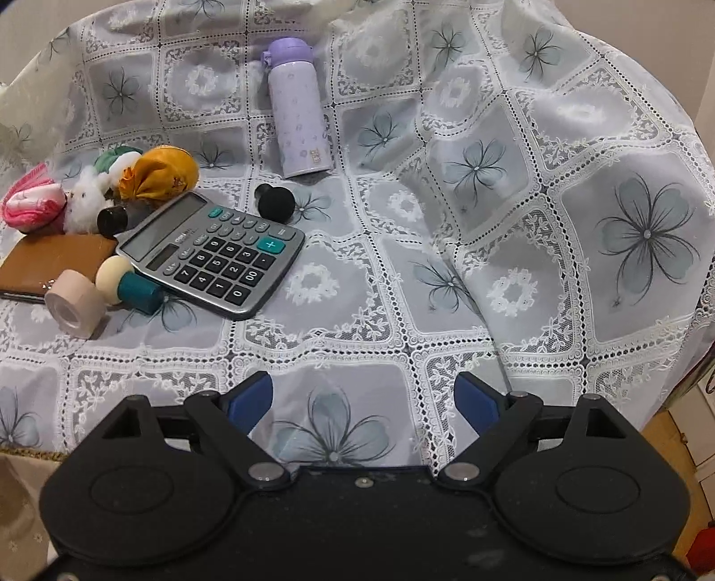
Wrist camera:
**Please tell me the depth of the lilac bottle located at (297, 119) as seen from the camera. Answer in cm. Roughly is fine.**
35 cm

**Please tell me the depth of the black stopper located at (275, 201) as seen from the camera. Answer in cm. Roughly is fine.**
31 cm

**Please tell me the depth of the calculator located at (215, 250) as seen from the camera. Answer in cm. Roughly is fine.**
26 cm

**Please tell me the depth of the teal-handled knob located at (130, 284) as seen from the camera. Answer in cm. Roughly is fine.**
20 cm

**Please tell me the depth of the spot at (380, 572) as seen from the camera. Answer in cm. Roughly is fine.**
3 cm

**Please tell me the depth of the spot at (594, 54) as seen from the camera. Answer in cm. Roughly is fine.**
20 cm

